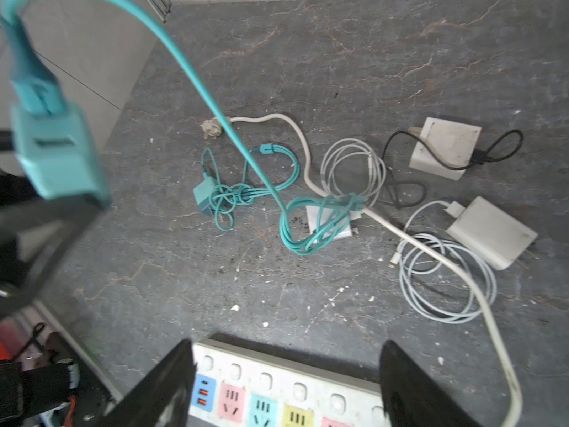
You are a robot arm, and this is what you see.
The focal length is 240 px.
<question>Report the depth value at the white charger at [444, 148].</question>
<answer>Roughly 26.7 centimetres</answer>
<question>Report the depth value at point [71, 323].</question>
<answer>Roughly 46.5 centimetres</answer>
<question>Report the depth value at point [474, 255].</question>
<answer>Roughly 25.5 centimetres</answer>
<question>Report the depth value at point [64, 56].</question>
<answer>Roughly 52.9 centimetres</answer>
